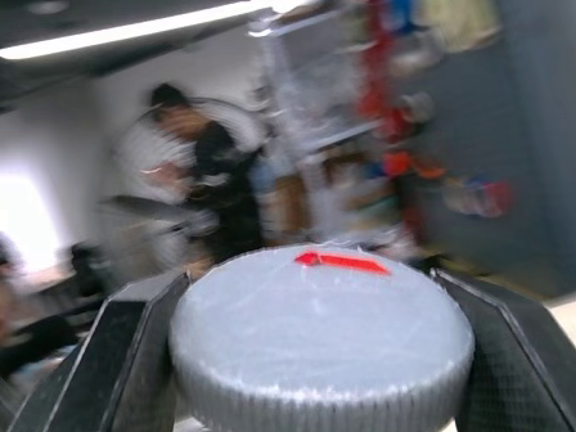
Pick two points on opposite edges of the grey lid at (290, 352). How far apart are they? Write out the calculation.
Actual size ≈ 4.5 cm
Edges: (170, 336), (467, 376)
Size in pixels = sqrt((467 - 170)^2 + (376 - 336)^2) = 300 px
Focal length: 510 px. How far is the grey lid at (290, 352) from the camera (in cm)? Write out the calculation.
Distance = focal length * actual size / size in pixels = 510 * 4.5 / 300 = 7.7 cm
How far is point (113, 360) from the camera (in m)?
0.066
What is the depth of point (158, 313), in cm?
8.0
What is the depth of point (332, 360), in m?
0.074
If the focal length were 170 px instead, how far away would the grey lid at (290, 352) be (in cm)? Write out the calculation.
Distance = focal length * actual size / size in pixels = 170 * 4.5 / 300 = 2.5 cm
